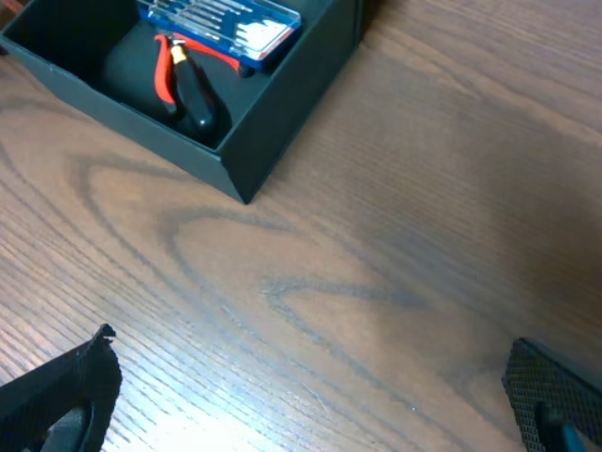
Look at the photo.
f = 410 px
From where the picture was taken, the spot at pixel <99, 102> is about two hundred eighty-nine millimetres away.
The distance from the camera to the spot at pixel <166, 431> is two hundred seventy millimetres.
The distance from the camera to the spot at pixel <40, 347> comes out to two hundred ninety-three millimetres.
The distance from the camera to the spot at pixel <345, 234> comes out to three hundred seven millimetres.
In camera coordinates, the spot at pixel <134, 129> has a depth of three hundred five millimetres.
The camera is separated from the spot at pixel <217, 251> by three hundred eight millimetres.
